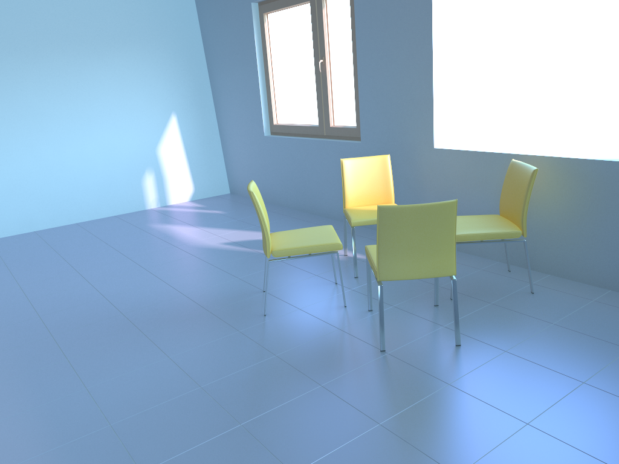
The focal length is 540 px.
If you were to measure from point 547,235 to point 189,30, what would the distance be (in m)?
4.55

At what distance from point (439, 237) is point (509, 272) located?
117 cm

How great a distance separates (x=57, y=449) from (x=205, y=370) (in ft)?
2.21

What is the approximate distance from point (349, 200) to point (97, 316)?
1.75 metres

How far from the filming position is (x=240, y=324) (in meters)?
2.90

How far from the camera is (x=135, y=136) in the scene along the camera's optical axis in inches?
225

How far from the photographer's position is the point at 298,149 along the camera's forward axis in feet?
16.6

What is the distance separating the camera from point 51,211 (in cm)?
535

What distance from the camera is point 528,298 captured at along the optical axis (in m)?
2.92

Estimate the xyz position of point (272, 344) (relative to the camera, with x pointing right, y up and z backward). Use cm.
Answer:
(-18, -55, -265)

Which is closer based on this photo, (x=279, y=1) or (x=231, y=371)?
(x=231, y=371)

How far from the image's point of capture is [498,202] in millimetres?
3399

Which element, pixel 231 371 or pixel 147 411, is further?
pixel 231 371

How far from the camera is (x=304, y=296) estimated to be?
319 centimetres

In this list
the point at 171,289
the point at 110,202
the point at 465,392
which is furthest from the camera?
the point at 110,202

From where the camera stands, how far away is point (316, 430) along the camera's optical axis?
77.7 inches

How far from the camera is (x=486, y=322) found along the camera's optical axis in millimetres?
2695

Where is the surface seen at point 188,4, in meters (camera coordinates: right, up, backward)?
(-1.35, 2.54, -5.98)

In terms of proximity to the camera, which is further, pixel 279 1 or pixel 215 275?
pixel 279 1

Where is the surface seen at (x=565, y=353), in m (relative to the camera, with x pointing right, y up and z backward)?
(1.12, -0.53, -2.35)

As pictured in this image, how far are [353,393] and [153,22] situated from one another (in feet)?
16.3

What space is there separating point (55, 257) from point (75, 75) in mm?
2034

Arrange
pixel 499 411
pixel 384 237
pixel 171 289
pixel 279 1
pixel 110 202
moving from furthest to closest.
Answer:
pixel 110 202
pixel 279 1
pixel 171 289
pixel 384 237
pixel 499 411
